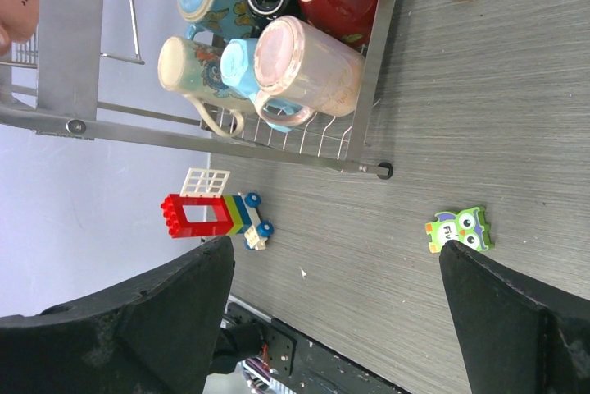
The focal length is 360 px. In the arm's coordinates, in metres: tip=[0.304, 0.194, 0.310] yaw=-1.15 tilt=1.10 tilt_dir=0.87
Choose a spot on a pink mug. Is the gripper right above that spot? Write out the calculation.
Pink mug: pixel (307, 67)
Spot straight below the gripper: (520, 229)
Gap right in the image ~ -0.162 m
Gap up in the image ~ 0.170 m
Image right, in the arm's axes = (cos(yaw), sin(yaw)) = (cos(-1.15), sin(-1.15)) = (0.408, -0.913)
Image up, in the arm's axes = (-sin(yaw), cos(yaw)) = (0.913, 0.408)
Move = gap right * image right + gap up * image up = -0.162 * (0.408, -0.913) + 0.170 * (0.913, 0.408) = (0.089, 0.217) m
Goal = tip + move = (0.304, 0.194) + (0.089, 0.217) = (0.393, 0.411) m
Distance to move = sqrt(0.089**2 + 0.217**2) = 0.235 m
Lined up (within 0.02 m)? 0.235 >= 0.02, so no
